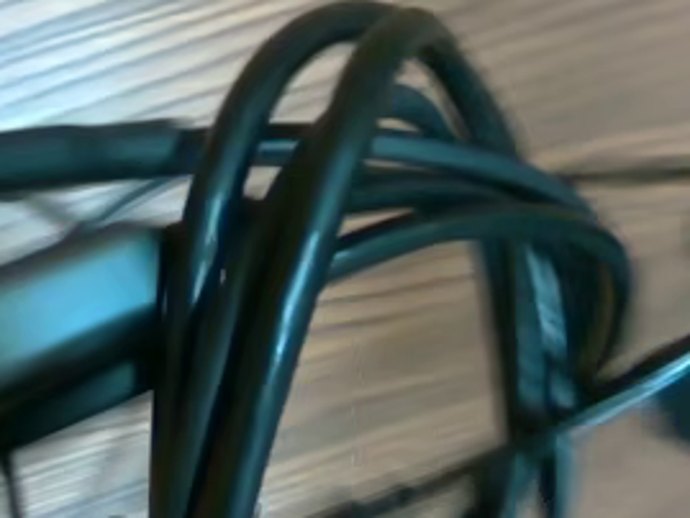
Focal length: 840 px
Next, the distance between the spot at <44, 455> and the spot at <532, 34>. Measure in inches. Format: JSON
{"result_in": 10.0}
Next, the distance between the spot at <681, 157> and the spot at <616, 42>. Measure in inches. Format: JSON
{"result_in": 2.3}
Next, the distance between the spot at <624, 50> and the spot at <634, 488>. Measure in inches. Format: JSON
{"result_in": 7.4}
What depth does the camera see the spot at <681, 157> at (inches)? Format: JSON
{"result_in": 15.7}
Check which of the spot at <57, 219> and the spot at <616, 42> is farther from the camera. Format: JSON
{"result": "spot at <616, 42>"}
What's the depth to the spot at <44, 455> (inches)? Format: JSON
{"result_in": 10.4}
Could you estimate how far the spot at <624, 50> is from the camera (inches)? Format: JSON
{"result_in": 15.2}
